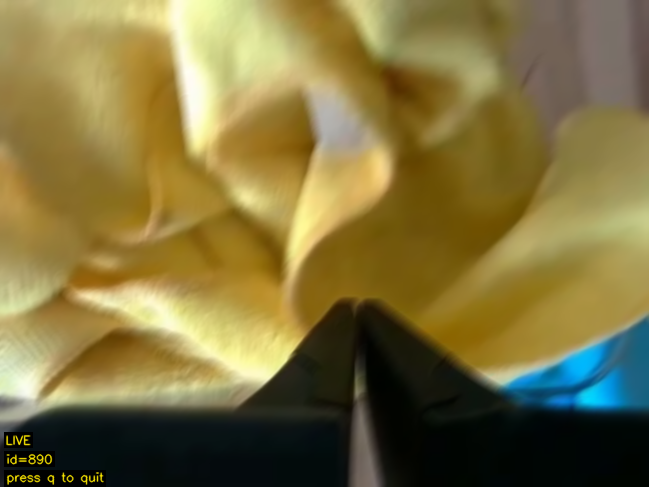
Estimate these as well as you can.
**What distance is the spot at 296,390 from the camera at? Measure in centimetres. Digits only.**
6.2

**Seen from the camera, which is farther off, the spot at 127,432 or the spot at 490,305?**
spot at 490,305

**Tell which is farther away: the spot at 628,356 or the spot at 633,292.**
spot at 628,356

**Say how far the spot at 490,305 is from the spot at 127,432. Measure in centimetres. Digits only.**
12.4

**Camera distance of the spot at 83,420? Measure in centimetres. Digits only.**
3.4

